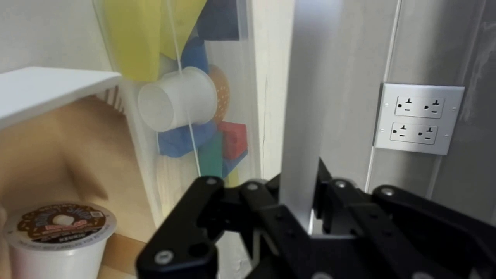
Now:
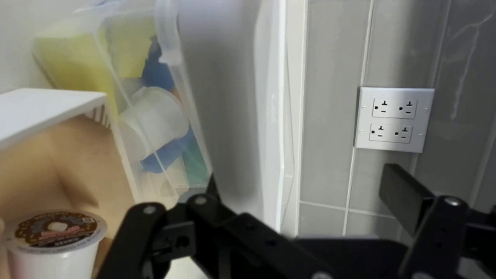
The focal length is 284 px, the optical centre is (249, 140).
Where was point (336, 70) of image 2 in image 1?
[358, 65]
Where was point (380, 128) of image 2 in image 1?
[403, 127]
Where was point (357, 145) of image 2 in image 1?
[377, 145]
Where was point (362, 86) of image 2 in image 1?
[386, 83]
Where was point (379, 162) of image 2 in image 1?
[399, 164]
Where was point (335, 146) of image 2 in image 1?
[353, 145]
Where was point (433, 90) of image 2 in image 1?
[463, 88]
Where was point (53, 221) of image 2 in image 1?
[59, 214]
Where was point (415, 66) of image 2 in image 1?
[444, 62]
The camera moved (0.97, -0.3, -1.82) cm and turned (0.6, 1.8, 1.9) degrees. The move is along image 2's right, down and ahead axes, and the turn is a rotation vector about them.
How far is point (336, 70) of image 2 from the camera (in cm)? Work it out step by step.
Match in image 1: (358, 65)
Lens distortion: small
Corrected for the turn = (358, 65) rotated by (-0.6, -1.8, -1.9) degrees = (345, 66)
Disparity in x = 345 − 336 = 9 px, too small to triangulate
Estimated depth ≈ 49.3 cm
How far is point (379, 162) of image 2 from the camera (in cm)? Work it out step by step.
Match in image 1: (399, 164)
Lens distortion: small
Corrected for the turn = (399, 164) rotated by (-0.6, -1.8, -1.9) degrees = (389, 162)
Disparity in x = 389 − 379 = 10 px
Pixels from centre = 389 − 249 = 140 px
Depth = (focal length × move right − pixels from centre × move ahead) ÷ disparity = (284 × 0.97 − 140 × (-1.82)) ÷ 10 = (275.48 − (-254.8)) ÷ 10 = 530.28 ÷ 10 = 53.0 cm
